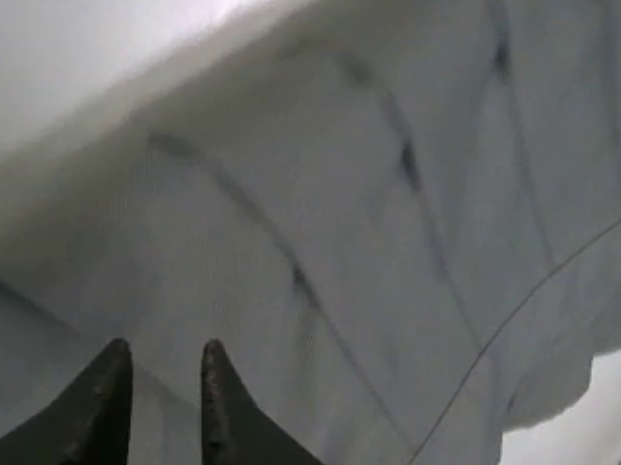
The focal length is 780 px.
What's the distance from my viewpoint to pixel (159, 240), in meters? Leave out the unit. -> 0.178
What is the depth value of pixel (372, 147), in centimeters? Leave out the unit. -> 21.1
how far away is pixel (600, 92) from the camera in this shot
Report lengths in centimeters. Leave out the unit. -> 27.4
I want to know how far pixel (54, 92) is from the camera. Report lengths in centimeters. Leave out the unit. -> 17.3
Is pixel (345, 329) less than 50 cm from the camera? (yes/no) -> yes
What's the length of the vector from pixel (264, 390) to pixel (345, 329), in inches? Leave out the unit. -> 1.2
